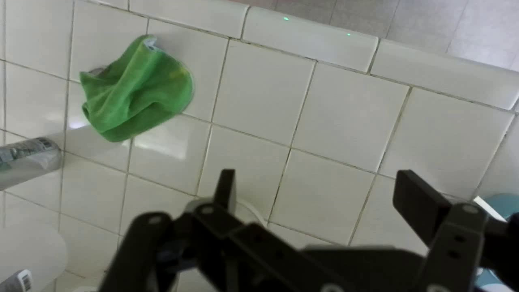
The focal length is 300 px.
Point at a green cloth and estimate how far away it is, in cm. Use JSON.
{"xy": [136, 91], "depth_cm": 40.0}
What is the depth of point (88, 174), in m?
0.466
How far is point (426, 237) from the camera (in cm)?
13.1
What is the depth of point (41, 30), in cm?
42.6
